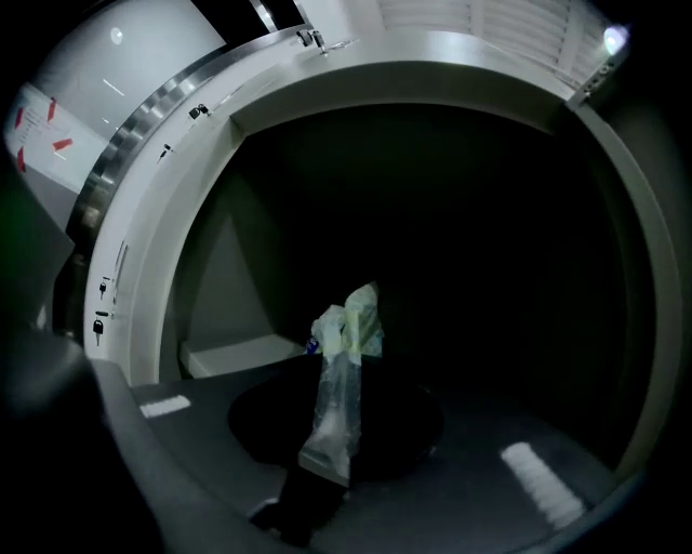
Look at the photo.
What is the depth value of the spot at 262,209 in cm? No need to be exact.
17cm
How much distance separates the camera from the spot at 267,317 in cm? No need to be exact.
22cm
Please compare the spot at 250,198 and the spot at 324,126 and say which is nearer to the camera.
the spot at 324,126
How far away from the viewer does the spot at 249,237 sit in cm? No need to be exact.
17cm
the spot at 334,139 or the spot at 252,358 nearer to camera
the spot at 334,139
Please compute the straight-line distance between the spot at 334,139 and the spot at 252,358. I need it in cm. No need to be exact.
23cm
Estimate the distance that separates the spot at 250,198 and the spot at 324,126. I need it in cm. No need to be exact.
11cm
